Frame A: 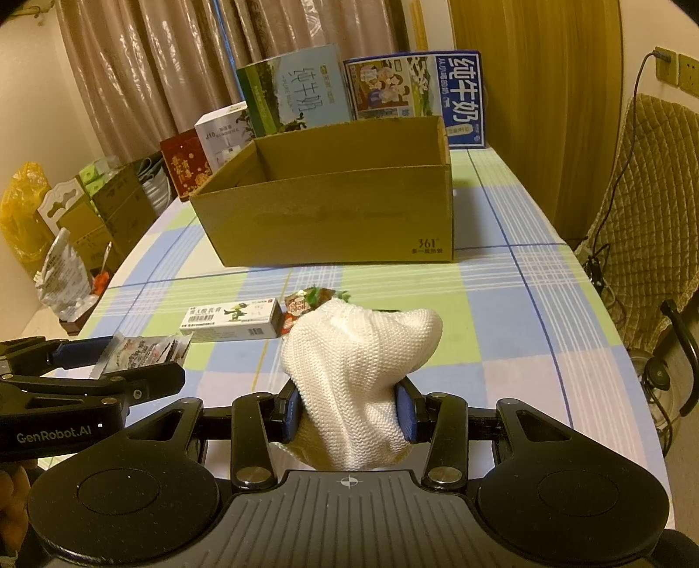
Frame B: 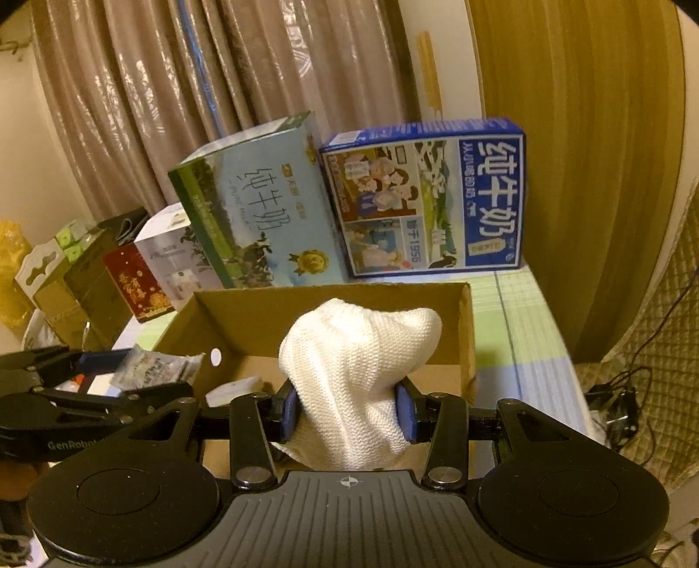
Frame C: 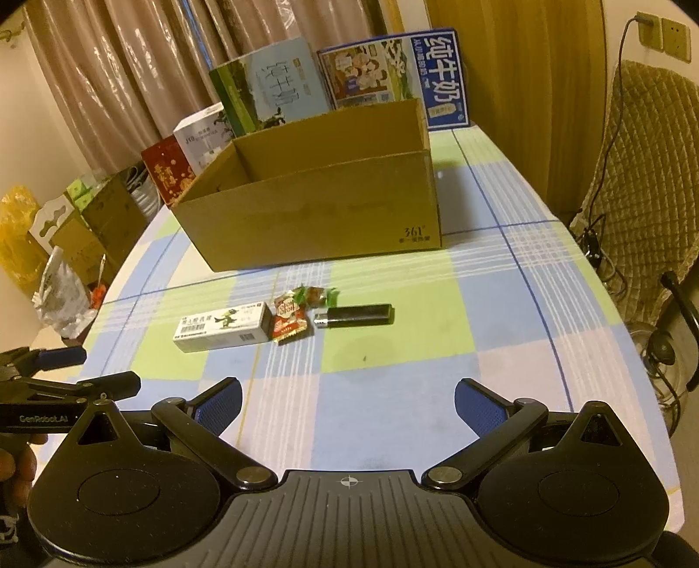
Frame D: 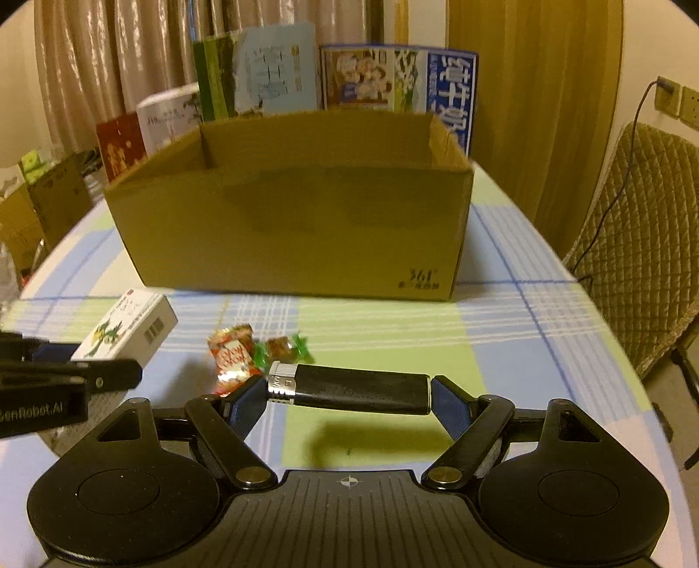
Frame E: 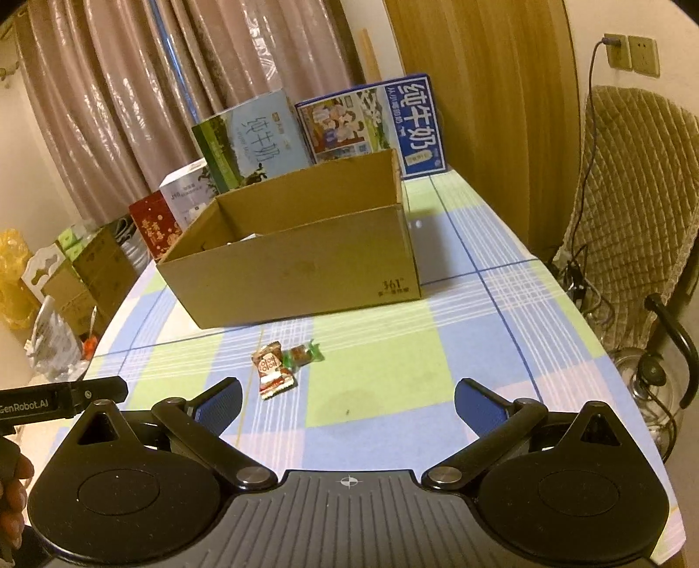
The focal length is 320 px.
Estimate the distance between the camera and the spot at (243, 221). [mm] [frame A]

Around 404 millimetres.

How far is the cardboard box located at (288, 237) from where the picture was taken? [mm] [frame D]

Around 262 millimetres.

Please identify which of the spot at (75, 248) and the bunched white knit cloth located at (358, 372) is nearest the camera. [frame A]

The bunched white knit cloth located at (358, 372).

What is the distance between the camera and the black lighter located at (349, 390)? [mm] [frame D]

Around 139 millimetres.

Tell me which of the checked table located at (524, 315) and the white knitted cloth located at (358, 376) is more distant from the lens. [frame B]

The checked table.

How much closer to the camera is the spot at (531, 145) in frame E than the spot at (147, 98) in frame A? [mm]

520 millimetres.

